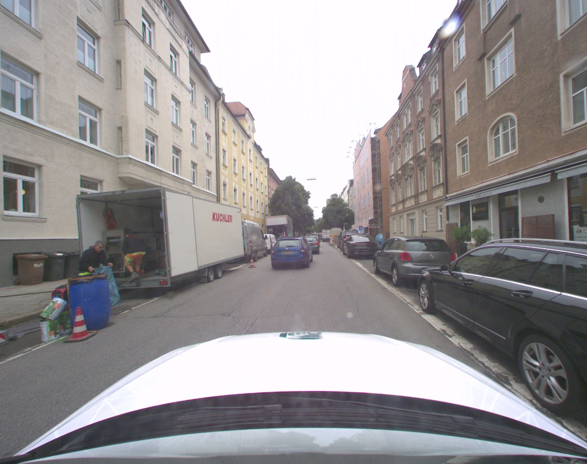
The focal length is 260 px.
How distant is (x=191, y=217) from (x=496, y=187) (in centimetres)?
1358

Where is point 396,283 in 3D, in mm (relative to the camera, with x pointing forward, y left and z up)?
(7343, -2929, -1440)

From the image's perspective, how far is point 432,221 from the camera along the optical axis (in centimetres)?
2006

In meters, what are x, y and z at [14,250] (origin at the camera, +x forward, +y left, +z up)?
(9.16, 9.68, -0.65)

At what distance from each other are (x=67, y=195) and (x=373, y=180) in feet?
107

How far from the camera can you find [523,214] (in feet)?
36.2

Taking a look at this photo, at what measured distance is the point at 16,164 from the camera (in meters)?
9.60

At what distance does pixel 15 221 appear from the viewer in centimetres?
928

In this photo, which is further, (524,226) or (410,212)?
(410,212)

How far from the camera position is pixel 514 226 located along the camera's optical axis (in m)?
11.9

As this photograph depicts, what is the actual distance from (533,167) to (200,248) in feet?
43.1

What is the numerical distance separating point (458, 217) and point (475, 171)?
3.12 metres

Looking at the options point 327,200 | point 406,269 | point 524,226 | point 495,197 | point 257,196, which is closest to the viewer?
point 406,269

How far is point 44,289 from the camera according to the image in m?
8.52

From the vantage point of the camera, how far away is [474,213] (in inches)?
576

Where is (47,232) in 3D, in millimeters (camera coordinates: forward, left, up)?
(10373, 9669, -39)

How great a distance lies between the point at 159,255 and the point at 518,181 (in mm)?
14714

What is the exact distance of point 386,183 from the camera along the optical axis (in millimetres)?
35824

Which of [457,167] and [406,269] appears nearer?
[406,269]

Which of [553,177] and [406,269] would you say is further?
[553,177]

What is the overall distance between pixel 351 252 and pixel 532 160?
362 inches

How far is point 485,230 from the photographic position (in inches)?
538

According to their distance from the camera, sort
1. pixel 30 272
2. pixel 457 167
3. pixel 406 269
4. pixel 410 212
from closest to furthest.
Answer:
pixel 406 269, pixel 30 272, pixel 457 167, pixel 410 212
